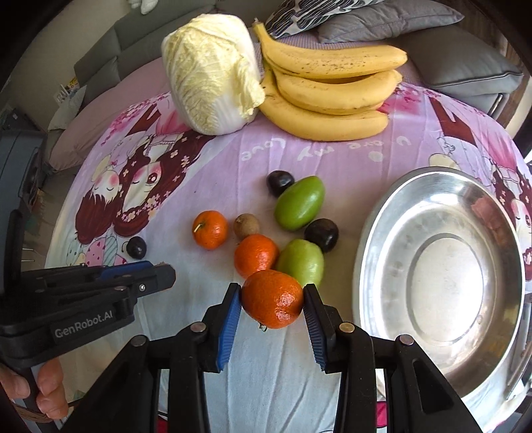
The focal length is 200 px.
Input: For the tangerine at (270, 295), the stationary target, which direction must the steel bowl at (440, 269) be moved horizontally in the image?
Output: left
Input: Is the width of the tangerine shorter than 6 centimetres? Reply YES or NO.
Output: YES
